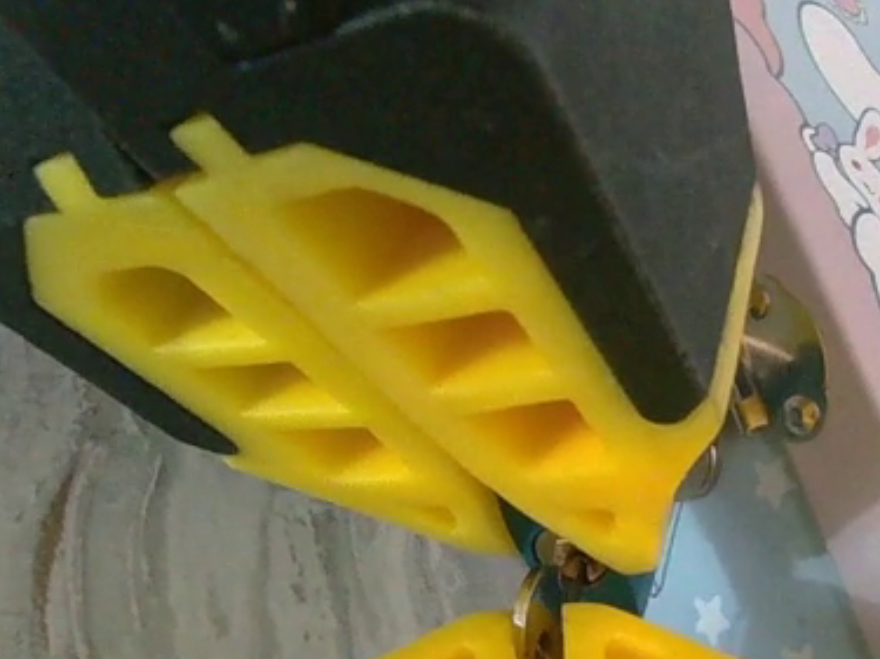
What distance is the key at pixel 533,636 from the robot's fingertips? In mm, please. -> 10 mm
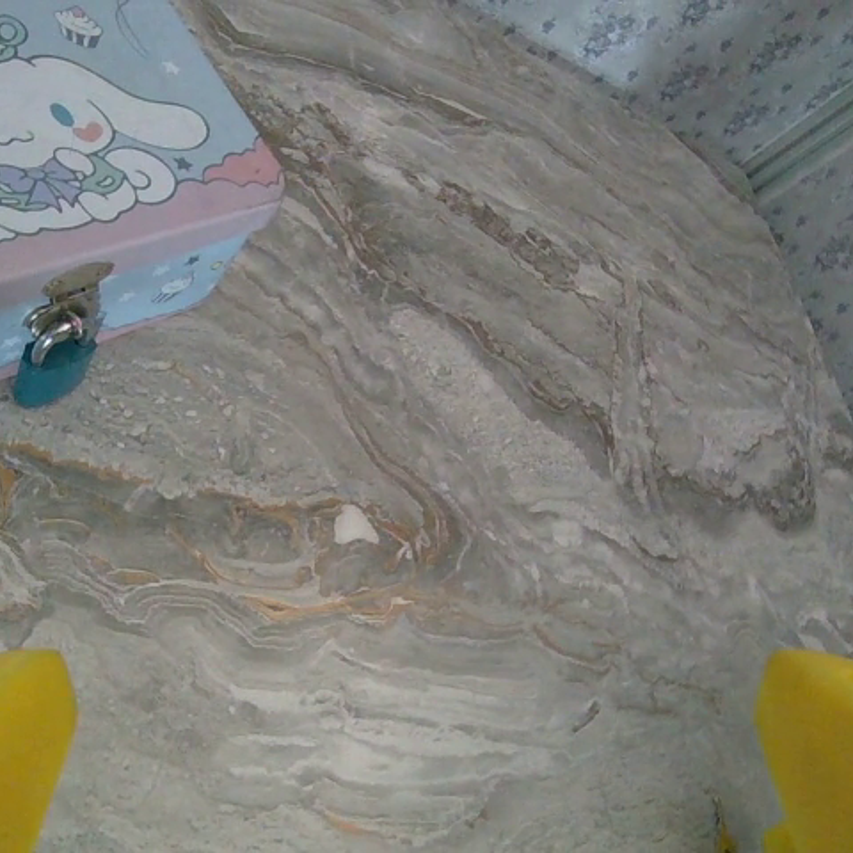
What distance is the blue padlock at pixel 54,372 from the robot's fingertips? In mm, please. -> 188 mm
